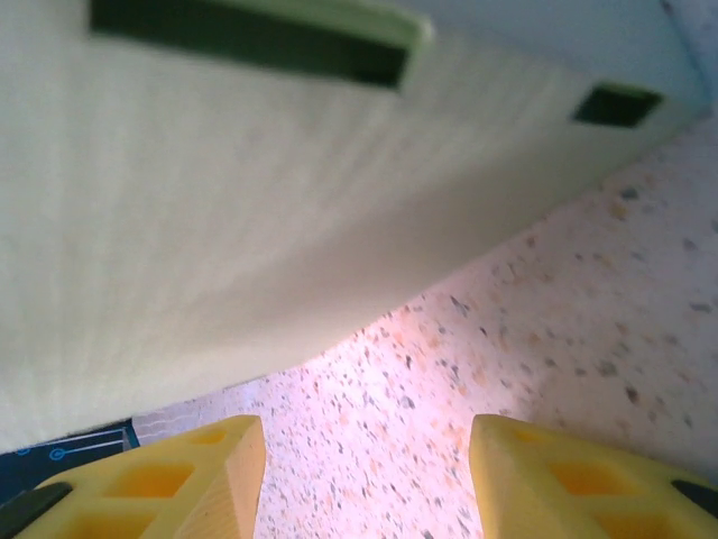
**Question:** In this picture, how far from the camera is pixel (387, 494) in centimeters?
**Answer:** 13.5

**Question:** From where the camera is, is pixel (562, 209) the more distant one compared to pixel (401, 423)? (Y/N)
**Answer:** N

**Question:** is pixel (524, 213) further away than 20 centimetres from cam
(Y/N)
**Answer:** N

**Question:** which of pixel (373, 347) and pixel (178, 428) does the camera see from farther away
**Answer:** pixel (178, 428)

